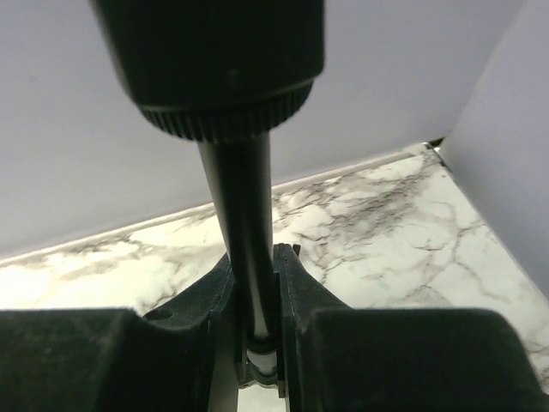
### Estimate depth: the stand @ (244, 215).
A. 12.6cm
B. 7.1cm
B

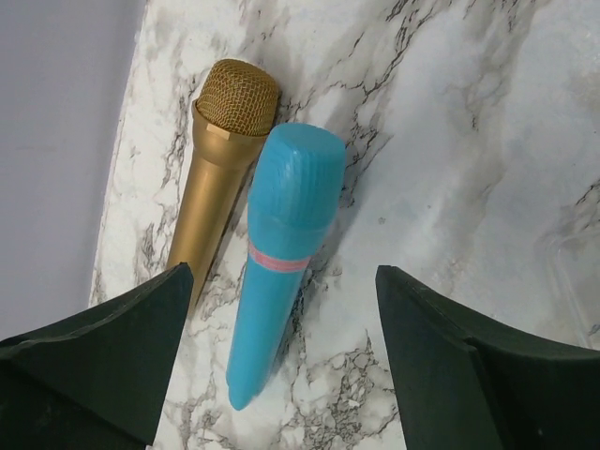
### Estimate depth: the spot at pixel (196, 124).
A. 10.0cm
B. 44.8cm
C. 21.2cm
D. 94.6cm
C

